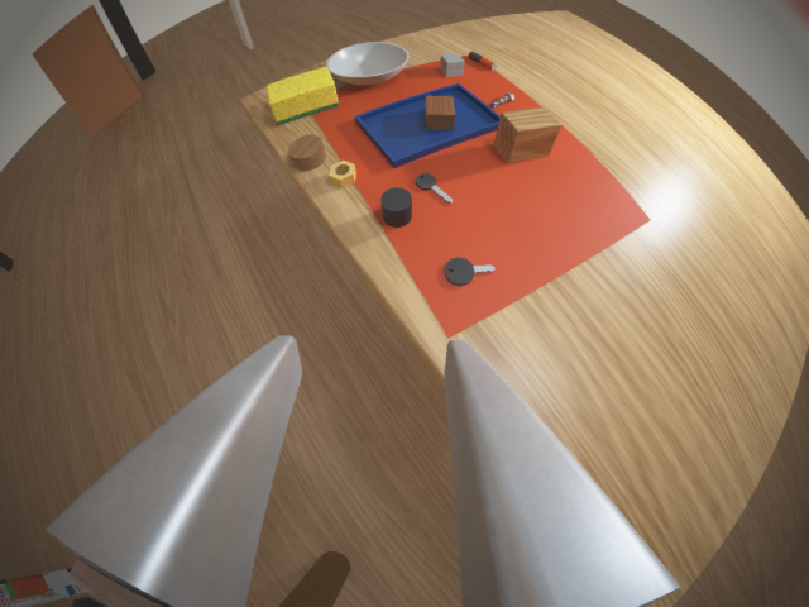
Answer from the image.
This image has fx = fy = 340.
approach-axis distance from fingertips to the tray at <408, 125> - 34.7 cm
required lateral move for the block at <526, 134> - right
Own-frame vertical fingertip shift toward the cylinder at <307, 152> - up
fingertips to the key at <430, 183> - right by 3.5 cm, up by 1.4 cm, forward by 27.0 cm
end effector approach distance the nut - 28.8 cm
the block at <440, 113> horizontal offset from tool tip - right by 5.0 cm
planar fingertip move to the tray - right by 1.3 cm, up by 7.6 cm
